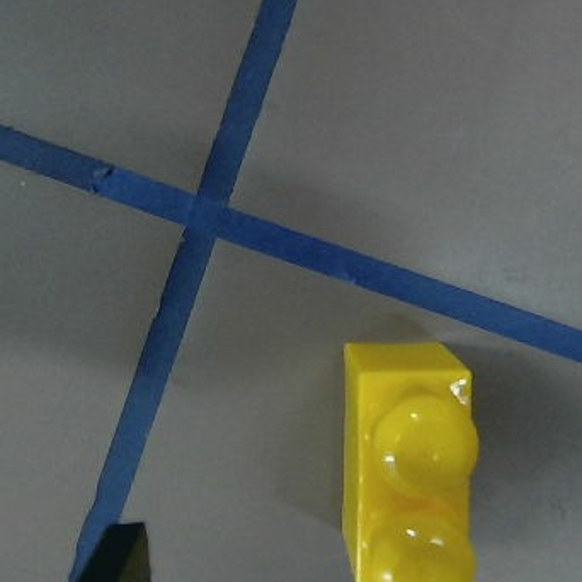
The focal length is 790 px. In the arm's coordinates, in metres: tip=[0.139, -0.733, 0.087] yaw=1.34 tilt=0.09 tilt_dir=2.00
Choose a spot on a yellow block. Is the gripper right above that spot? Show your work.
Yellow block: at (412, 436)
Where the gripper would land: (368, 468)
Gap right in the picture ≈ 0.010 m
Gap up in the picture ≈ 0.011 m
Picture right, in the arm's axes = (cos(yaw), sin(yaw)) = (cos(1.34), sin(1.34)) = (0.229, 0.973)
Picture up, in the arm's axes = (-sin(yaw), cos(yaw)) = (-0.973, 0.229)
Move = gap right * picture right + gap up * picture up = 0.010 * (0.229, 0.973) + 0.011 * (-0.973, 0.229) = (-0.008, 0.012) m
Goal = tip + move = (0.139, -0.733) + (-0.008, 0.012) = (0.131, -0.721) m
Distance to move = sqrt((-0.008)^2 + 0.012^2) = 0.014 m
Lined up (within 0.02 m)? 0.014 < 0.02, so yes
